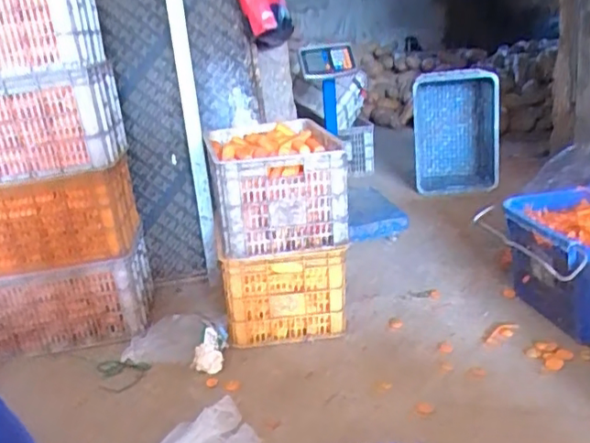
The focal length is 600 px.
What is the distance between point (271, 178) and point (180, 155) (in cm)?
65.4

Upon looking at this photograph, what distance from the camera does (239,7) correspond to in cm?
244.6

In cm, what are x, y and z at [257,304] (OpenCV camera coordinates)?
(-10.3, 23.1, 166.5)

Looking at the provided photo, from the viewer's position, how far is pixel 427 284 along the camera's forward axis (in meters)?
1.99

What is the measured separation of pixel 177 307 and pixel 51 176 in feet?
2.06

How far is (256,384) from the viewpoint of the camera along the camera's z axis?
61.05 inches

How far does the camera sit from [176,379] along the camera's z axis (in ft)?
5.26

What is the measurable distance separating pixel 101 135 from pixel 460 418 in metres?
1.23

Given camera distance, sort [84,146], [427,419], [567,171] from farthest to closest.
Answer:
[567,171] > [84,146] > [427,419]

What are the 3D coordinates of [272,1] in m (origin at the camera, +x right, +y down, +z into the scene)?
(-0.097, -0.955, 2.592)

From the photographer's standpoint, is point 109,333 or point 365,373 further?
point 109,333

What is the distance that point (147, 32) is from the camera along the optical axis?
2356mm

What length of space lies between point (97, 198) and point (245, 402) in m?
0.74

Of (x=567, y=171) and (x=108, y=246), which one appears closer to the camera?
(x=108, y=246)

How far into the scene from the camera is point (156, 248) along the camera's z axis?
83.61 inches

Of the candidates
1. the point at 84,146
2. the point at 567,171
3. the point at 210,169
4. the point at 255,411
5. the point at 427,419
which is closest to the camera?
the point at 427,419

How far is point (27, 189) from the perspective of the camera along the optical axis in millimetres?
1703

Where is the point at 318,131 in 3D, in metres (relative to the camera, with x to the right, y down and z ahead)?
(0.077, -0.298, 1.977)

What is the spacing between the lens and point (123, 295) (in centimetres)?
178.6

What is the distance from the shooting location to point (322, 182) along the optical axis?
1613 mm

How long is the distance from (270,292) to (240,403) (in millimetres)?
305

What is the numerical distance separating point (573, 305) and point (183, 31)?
1.63 metres
